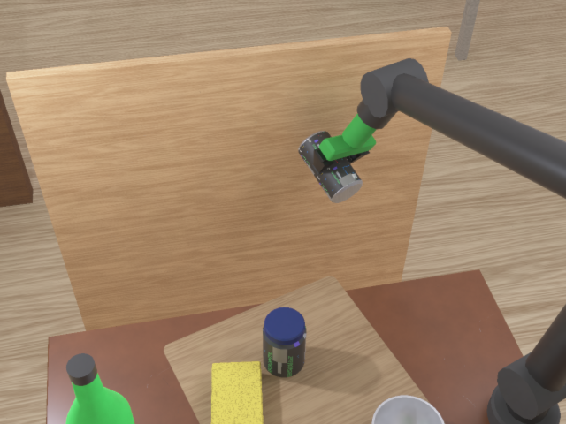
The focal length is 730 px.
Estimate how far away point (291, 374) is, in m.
1.107
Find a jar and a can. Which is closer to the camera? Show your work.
Jar: at (284, 342), depth ≈ 104.5 cm
Can: at (335, 174), depth ≈ 128.2 cm
Compare the depths: 104.5 < 128.2
Closer to the camera: jar
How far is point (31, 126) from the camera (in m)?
1.240
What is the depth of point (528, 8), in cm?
315.7
